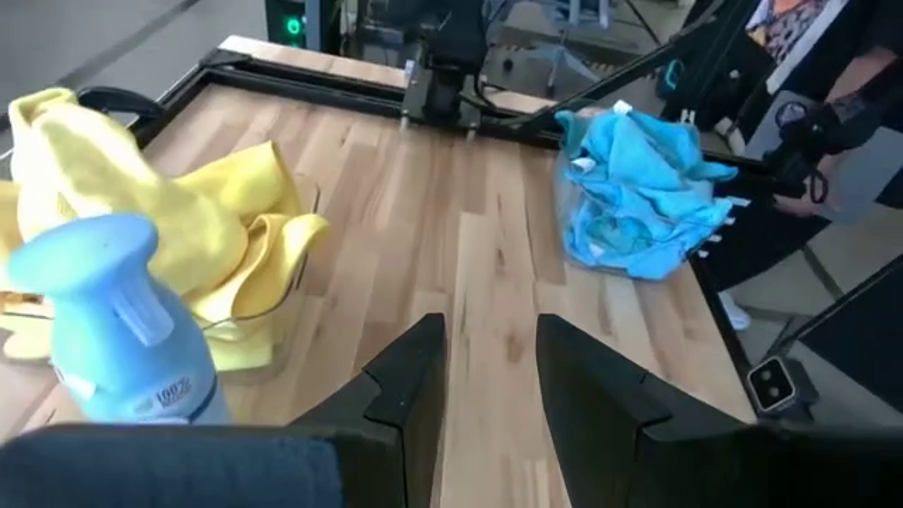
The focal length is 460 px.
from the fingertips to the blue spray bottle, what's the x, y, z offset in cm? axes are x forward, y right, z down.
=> (7.7, -14.4, 2.0)
